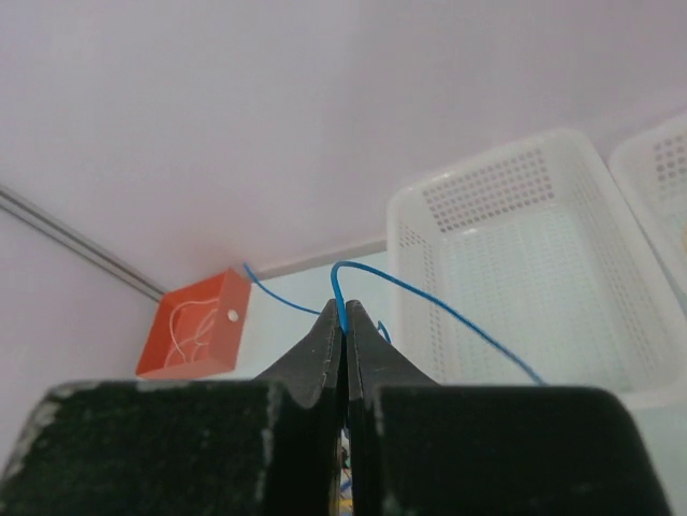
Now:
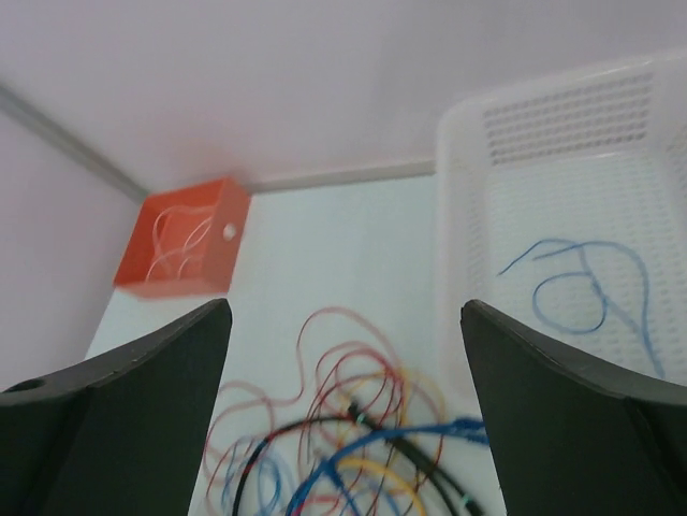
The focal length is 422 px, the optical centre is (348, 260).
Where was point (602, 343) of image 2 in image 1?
[541, 367]
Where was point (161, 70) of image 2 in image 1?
[169, 192]
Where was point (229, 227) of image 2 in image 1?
[231, 312]
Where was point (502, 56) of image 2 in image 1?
[426, 150]
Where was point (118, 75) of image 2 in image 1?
[137, 200]
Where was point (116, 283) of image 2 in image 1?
[138, 372]
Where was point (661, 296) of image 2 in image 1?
[582, 321]
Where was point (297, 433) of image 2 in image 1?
hidden
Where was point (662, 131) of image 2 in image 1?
[564, 190]
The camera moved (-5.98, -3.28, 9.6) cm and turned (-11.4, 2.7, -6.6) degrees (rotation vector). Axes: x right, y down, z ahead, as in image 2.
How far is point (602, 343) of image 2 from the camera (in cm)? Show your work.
In image 1: (541, 367)
Lens distortion: small
Without the rotation = (541, 367) rotated by (11.4, -2.7, 6.6) degrees = (503, 299)
Disparity in x = 503 - 602 = -99 px
Pixels from centre = 503 - 348 = 155 px
Depth = (focal length * move right - pixels from centre * move ahead) / disparity = (422 * (-5.98) - 155 * 9.6) / (-99) = (-2523.56 - 1488) / (-99) = -4011.56 / (-99) = 40.5 cm
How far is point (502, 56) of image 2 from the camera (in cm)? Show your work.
In image 1: (426, 150)
Lens distortion: small
Without the rotation = (426, 150) rotated by (11.4, -2.7, 6.6) degrees = (428, 65)
Disparity in x = 428 - 502 = -74 px
Pixels from centre = 428 - 348 = 80 px
Depth = (focal length * move right - pixels from centre * move ahead) / disparity = (422 * (-5.98) - 80 * 9.6) / (-74) = (-2523.56 - 768) / (-74) = -3291.56 / (-74) = 44.5 cm
